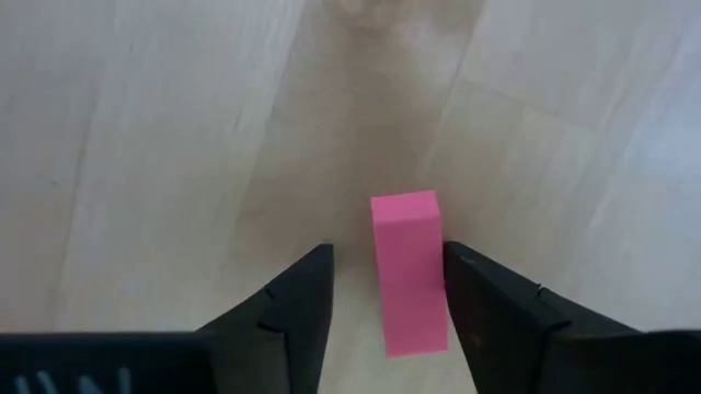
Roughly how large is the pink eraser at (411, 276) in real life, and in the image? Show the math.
Physical size ≈ 4.7 cm
Edge pixels: (403, 193), (419, 354)
Size in pixels = sqrt((419 - 403)^2 + (354 - 193)^2) = 162 px
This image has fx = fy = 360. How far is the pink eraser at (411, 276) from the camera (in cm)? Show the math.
Distance from the camera = focal length * physical size / size in pixels = 360 * 4.7 / 162 = 10.4 cm
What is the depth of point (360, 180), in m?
0.10
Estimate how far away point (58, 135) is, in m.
0.10
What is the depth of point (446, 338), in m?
0.10
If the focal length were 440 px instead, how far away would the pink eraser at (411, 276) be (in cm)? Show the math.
Distance from the camera = focal length * physical size / size in pixels = 440 * 4.7 / 162 = 12.8 cm
